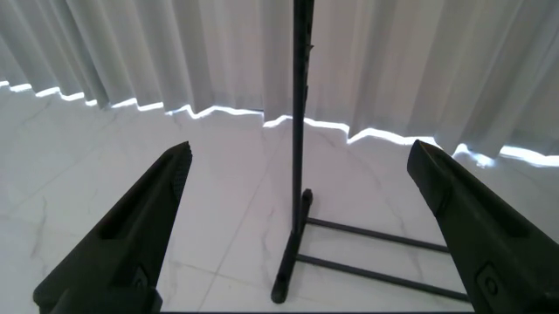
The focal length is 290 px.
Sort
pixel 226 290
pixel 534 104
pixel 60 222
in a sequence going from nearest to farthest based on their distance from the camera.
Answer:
1. pixel 226 290
2. pixel 60 222
3. pixel 534 104

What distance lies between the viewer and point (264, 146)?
49.86 inches

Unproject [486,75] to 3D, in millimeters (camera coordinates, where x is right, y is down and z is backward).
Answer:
(740, -295, -1007)

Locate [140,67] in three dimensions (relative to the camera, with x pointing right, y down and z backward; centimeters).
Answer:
(-69.3, -45.1, -140.4)

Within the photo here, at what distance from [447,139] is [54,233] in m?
1.51

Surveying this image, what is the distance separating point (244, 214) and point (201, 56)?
0.80 meters

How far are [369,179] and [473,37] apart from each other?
613 millimetres

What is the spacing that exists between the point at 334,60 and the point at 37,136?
142.4cm

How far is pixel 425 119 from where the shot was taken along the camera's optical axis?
1.22 metres

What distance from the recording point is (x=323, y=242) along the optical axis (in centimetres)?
89.0

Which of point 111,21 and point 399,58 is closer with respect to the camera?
point 399,58

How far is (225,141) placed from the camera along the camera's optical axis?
50.80 inches

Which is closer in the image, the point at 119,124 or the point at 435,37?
the point at 435,37

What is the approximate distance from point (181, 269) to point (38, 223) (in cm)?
55.1

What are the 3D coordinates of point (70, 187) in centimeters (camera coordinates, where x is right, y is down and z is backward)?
(-80.1, 11.6, -107.4)

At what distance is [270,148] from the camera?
1.25 meters

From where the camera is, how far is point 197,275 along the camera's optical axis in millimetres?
807

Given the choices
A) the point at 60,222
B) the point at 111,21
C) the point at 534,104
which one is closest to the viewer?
the point at 60,222

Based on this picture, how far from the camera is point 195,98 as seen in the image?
1421 mm

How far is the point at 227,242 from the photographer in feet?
2.93

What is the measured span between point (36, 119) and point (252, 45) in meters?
1.20

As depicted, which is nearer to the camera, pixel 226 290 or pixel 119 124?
pixel 226 290

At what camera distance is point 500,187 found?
105.1 centimetres
